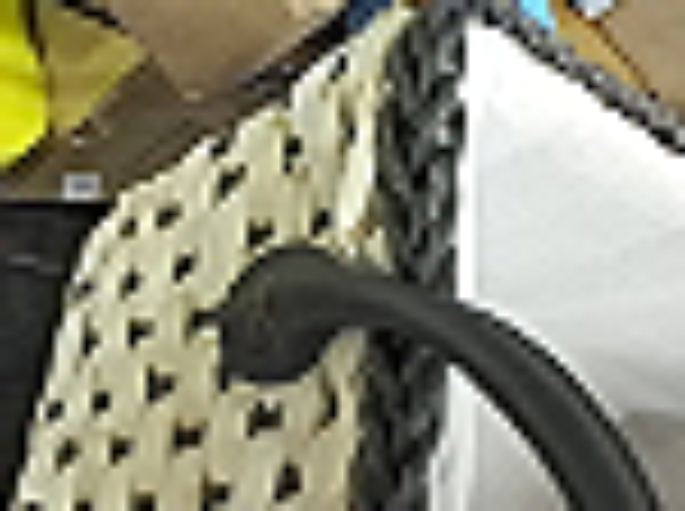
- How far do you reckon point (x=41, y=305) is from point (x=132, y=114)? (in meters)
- Approximately 0.41m.
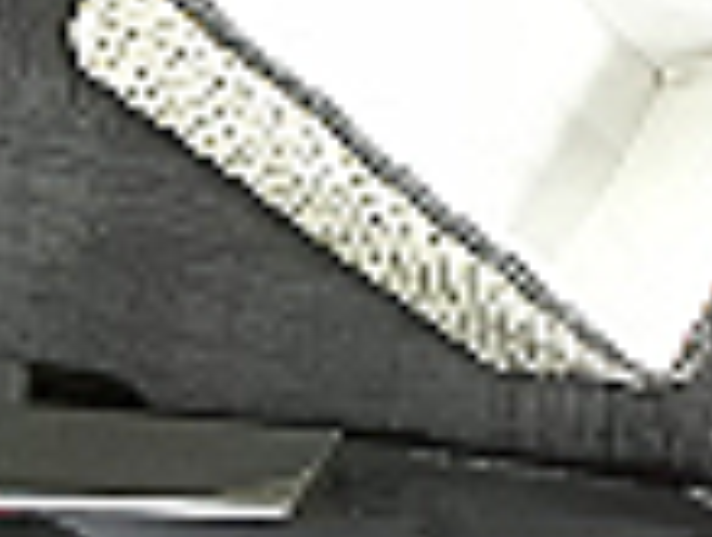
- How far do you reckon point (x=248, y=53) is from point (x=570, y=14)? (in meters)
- Approximately 0.34m.
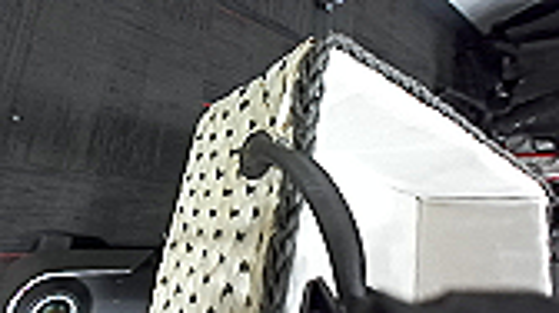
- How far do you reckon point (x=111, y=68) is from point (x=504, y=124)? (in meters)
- Approximately 1.63m.
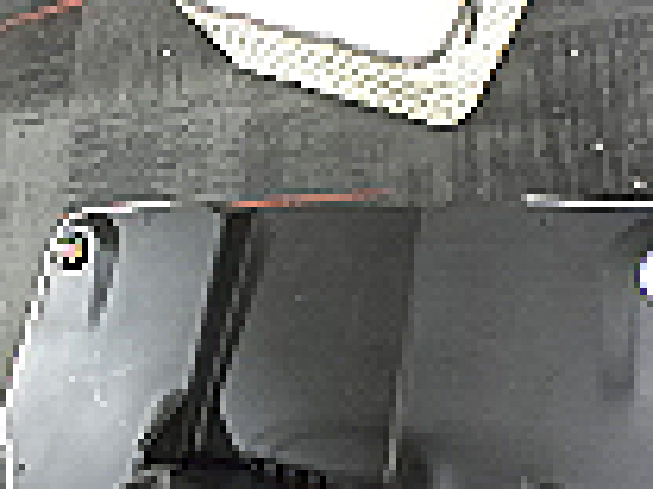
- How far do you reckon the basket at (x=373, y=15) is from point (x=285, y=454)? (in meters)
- Approximately 0.46m.
